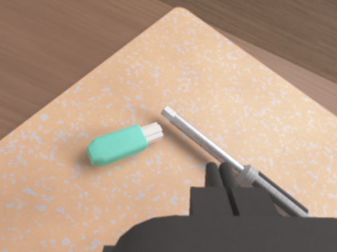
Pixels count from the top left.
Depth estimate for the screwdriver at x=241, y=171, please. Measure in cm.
It's about 21.7cm away.
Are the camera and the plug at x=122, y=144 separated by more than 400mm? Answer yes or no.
No
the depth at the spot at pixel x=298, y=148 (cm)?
Around 26.3cm.
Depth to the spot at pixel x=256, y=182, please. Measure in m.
Roughly 0.212m.
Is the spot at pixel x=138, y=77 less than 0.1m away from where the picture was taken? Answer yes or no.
No
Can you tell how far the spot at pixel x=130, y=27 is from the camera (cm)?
Estimated at 27.3cm.
